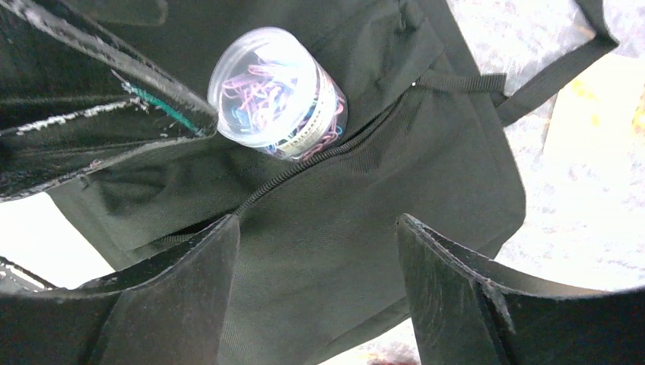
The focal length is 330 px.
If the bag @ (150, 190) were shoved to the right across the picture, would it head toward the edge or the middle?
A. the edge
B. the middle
B
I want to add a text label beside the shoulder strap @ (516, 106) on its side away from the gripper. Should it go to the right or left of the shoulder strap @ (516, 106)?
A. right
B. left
A
